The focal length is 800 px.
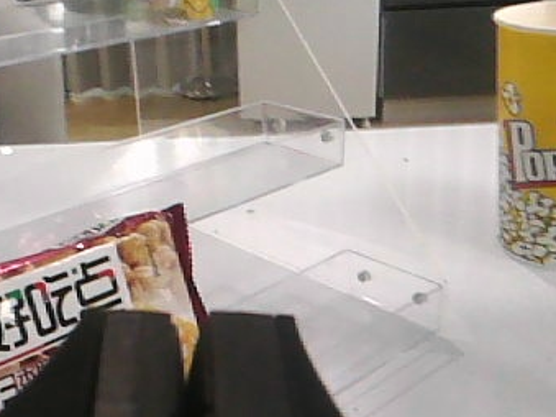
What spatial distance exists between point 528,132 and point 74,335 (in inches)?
20.98

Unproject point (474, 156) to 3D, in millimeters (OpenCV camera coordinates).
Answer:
(202, -54, 863)

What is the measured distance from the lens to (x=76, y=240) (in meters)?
0.38

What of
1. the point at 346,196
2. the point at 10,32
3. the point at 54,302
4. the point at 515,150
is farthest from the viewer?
the point at 346,196

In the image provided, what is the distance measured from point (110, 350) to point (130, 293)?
0.926 ft

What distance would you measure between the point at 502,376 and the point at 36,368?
0.926 feet

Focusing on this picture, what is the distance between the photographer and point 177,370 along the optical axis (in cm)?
10.1

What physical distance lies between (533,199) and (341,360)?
0.20 m

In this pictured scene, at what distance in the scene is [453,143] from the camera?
90.3 centimetres

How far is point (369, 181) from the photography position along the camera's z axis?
2.622 ft

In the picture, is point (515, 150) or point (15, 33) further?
point (515, 150)

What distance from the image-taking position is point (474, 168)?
32.75 inches

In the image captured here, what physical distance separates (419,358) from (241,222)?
24.4 cm

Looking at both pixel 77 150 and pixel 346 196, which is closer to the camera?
pixel 346 196

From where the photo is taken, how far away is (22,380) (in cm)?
34.0

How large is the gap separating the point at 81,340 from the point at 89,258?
26.8 centimetres

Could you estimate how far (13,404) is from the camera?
8.6 cm

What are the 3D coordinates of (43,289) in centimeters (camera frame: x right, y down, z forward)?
(-10.4, 3.6, 34.9)

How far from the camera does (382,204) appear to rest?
0.75 m

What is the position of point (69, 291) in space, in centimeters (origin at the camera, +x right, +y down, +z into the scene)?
(-9.4, 3.8, 35.7)

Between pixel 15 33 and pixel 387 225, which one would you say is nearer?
pixel 15 33

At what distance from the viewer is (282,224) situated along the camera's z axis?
0.71 meters

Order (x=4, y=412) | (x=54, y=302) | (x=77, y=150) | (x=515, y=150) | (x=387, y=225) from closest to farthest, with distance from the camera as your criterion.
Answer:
(x=4, y=412), (x=54, y=302), (x=515, y=150), (x=387, y=225), (x=77, y=150)
